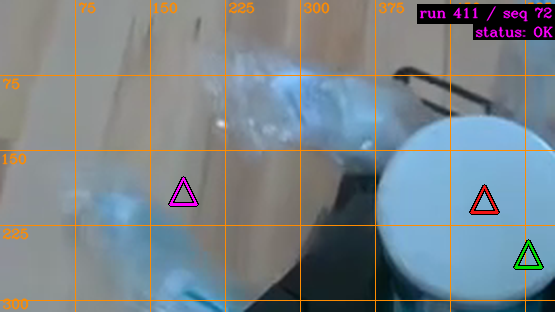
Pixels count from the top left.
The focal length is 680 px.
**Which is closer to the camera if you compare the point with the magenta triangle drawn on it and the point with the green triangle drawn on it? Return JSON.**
{"estimate": "point with the green triangle drawn on it"}

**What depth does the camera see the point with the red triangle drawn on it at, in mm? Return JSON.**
{"estimate_mm": 77}

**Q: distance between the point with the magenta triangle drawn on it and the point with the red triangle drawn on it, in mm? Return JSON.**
{"estimate_mm": 285}

